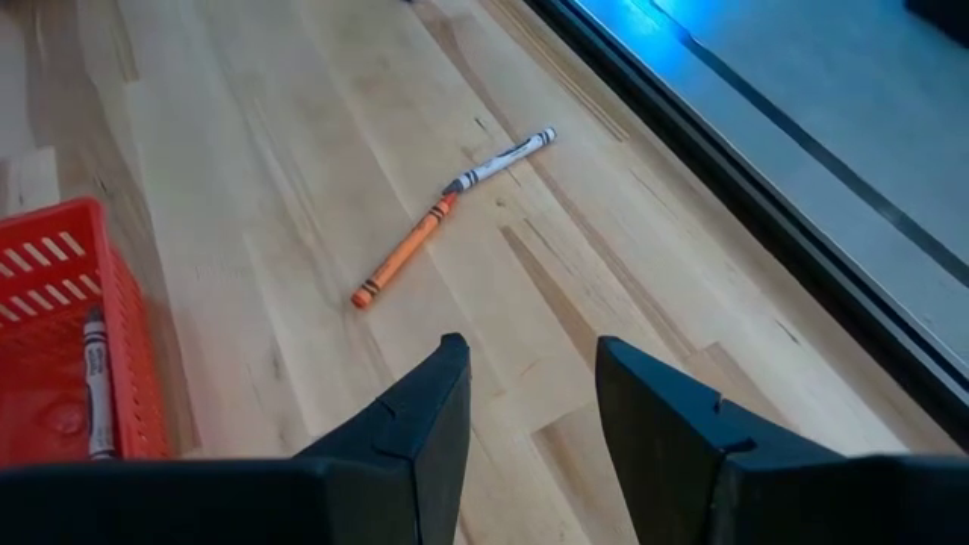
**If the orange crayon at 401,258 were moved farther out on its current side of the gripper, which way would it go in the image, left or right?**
left

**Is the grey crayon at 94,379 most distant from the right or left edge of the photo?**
right

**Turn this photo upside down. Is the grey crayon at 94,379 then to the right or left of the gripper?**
right

